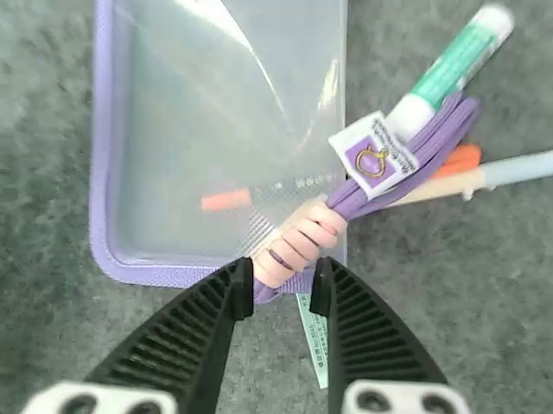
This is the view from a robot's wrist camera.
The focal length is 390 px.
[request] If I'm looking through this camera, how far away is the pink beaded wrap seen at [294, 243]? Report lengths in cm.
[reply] ~14.8 cm
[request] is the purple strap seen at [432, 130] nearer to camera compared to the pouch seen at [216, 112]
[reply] yes
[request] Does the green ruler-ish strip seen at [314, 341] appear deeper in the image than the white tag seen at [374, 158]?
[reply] yes
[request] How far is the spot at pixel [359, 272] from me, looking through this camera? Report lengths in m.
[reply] ~0.202 m
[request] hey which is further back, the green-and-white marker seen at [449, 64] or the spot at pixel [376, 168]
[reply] the green-and-white marker seen at [449, 64]
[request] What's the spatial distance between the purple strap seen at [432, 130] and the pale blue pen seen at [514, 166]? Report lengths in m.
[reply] ~0.056 m
